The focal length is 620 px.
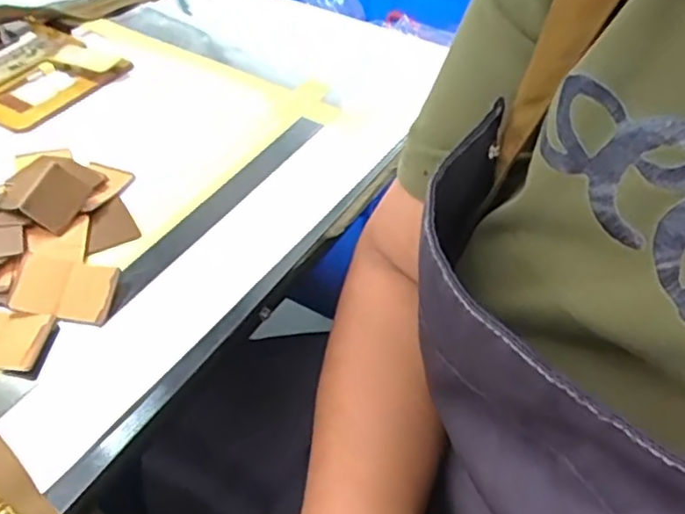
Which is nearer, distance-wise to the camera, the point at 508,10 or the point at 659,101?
the point at 659,101

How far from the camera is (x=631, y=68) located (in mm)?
196

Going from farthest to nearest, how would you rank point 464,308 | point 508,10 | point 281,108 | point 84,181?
point 281,108 > point 84,181 > point 508,10 > point 464,308

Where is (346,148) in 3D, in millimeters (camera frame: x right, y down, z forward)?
(1, -81, 492)

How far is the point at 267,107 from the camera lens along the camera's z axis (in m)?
0.454

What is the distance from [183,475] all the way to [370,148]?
29.9 centimetres

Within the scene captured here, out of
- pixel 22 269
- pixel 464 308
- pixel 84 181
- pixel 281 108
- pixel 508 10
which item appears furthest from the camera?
pixel 281 108

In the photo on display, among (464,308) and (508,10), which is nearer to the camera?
(464,308)

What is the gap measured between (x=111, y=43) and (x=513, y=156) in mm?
394

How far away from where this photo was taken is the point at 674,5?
7.50 inches

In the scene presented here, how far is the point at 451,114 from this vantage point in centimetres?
30.5

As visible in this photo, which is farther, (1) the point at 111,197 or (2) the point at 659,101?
(1) the point at 111,197

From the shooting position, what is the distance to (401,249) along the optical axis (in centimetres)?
34.7

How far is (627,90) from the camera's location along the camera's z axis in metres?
0.196

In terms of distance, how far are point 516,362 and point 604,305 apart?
3.4 centimetres

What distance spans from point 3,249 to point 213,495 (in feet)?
0.778

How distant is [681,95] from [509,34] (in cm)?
9.6

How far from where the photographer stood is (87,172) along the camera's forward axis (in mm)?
381

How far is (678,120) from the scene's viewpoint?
18.8 centimetres

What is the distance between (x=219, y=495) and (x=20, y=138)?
0.289 m

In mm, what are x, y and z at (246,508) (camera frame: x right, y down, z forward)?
(-71, 186, 438)

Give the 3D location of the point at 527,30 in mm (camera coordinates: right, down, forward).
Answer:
(70, -86, 260)

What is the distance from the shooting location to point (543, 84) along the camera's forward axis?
0.230 m
